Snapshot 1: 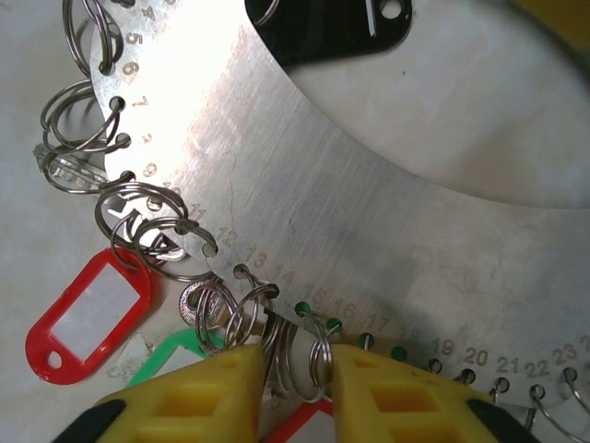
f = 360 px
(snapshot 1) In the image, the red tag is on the left.
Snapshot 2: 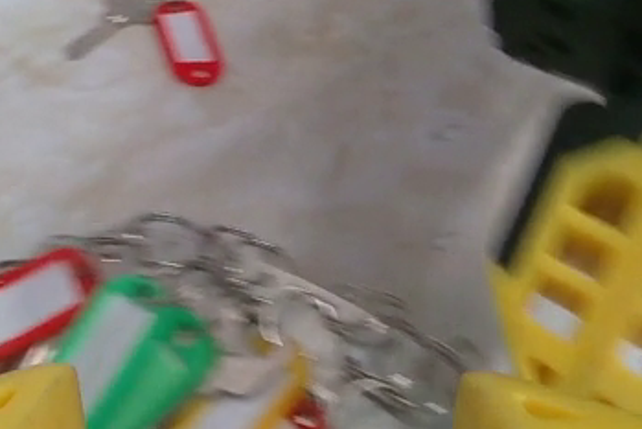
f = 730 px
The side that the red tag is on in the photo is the left.
